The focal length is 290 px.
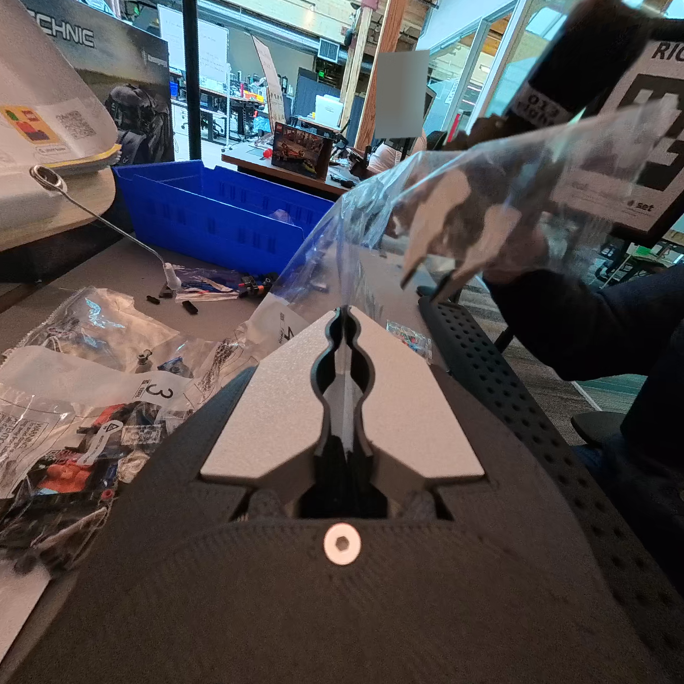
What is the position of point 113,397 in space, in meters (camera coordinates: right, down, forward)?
(-0.183, 0.044, 0.239)

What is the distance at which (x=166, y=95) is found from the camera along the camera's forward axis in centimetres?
51.3

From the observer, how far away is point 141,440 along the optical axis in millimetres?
215

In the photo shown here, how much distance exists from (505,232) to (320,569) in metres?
0.18

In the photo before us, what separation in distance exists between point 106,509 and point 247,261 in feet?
1.17

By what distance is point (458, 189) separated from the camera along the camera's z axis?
0.16 metres

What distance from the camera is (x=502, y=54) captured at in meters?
3.11

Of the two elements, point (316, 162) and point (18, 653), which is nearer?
point (18, 653)

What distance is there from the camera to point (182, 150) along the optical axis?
3819mm

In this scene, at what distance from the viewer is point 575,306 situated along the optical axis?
36.3cm

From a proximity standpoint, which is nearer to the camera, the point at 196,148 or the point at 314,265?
the point at 314,265

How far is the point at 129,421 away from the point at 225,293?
9.09 inches

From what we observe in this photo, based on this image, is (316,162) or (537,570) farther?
(316,162)

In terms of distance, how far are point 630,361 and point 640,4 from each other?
515.7 cm

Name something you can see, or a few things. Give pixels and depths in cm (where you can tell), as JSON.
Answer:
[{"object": "blue bin", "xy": [221, 213], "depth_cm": 41.2}, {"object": "grey table", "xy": [119, 278], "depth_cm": 38.4}, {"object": "booklet", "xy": [43, 115], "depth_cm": 15.1}, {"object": "clear plastic bag", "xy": [430, 187]}, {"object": "black perforated panel", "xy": [487, 369], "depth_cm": 39.3}]

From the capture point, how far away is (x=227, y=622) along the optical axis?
0.04 meters

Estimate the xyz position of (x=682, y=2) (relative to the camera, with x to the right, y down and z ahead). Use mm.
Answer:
(3251, -3251, 2738)

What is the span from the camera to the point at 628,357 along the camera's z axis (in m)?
0.38
